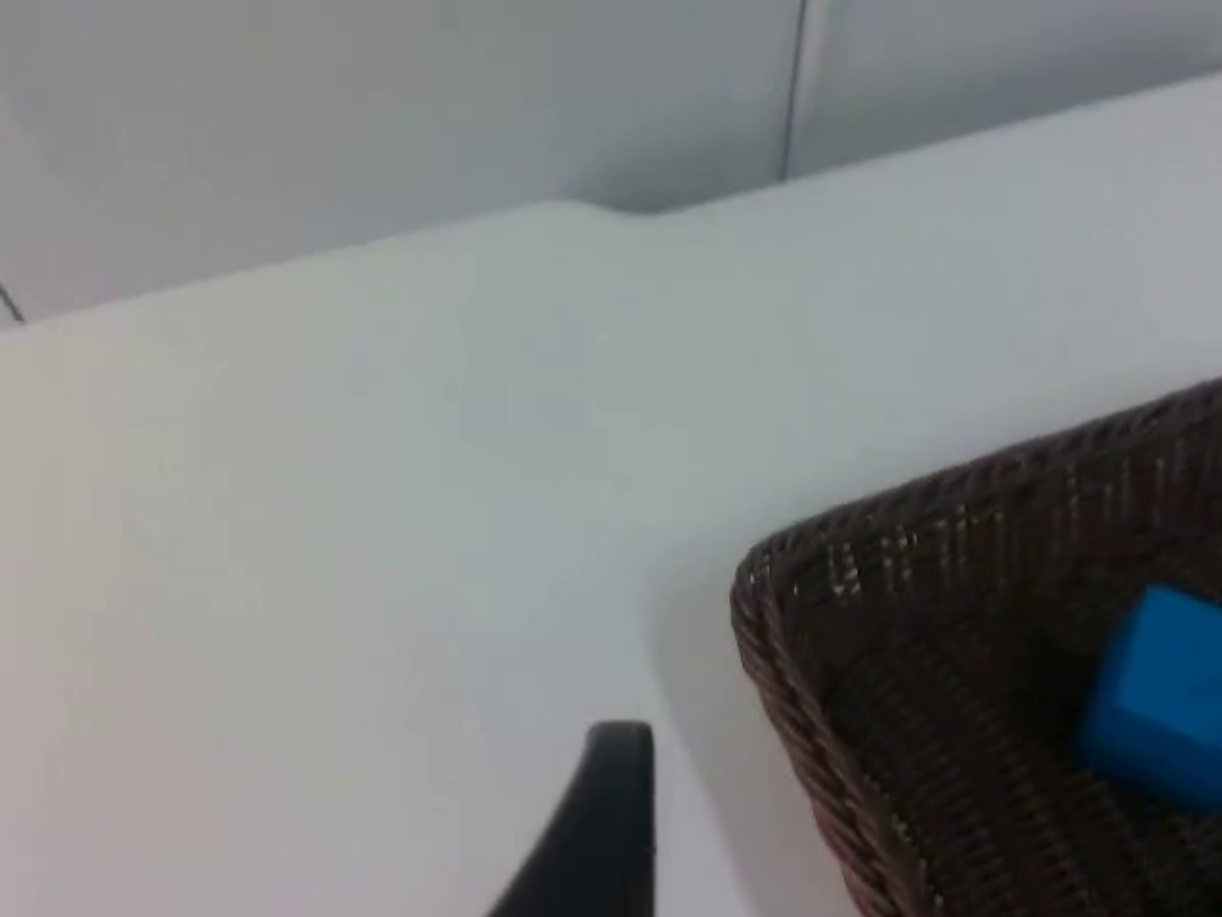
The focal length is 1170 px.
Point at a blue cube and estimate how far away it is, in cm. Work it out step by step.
Location: (1156, 698)
Endpoints: (1148, 587), (1148, 793)
Apparent size = 793 − 587 = 206 px
Actual size ≈ 7.2 cm
Distance from the camera = focal length × actual size ÷ apparent size = 1170 × 7.2 ÷ 206 = 40.9 cm
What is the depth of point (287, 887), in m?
0.42
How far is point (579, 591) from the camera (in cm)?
48.5
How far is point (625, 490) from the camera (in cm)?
51.2
